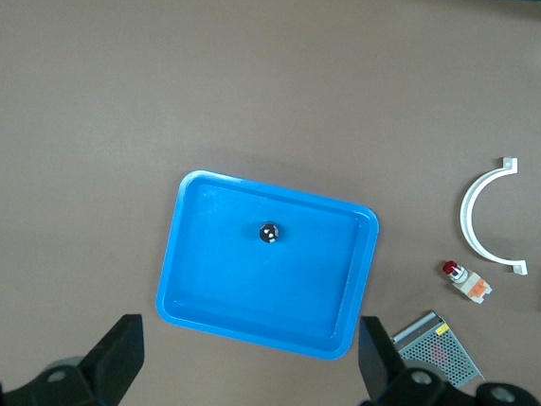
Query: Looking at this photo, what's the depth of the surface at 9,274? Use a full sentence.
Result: In camera coordinates, the surface at 9,274 has a depth of 645 mm.
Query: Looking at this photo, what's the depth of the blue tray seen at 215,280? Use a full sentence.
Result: The camera is separated from the blue tray seen at 215,280 by 637 mm.
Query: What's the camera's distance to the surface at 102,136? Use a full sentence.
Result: Looking through the camera, the surface at 102,136 is about 628 mm away.
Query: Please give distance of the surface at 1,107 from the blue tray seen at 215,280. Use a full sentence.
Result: The Euclidean distance from the surface at 1,107 to the blue tray seen at 215,280 measures 474 mm.
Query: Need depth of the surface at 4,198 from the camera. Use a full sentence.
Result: The range from the camera to the surface at 4,198 is 638 mm.
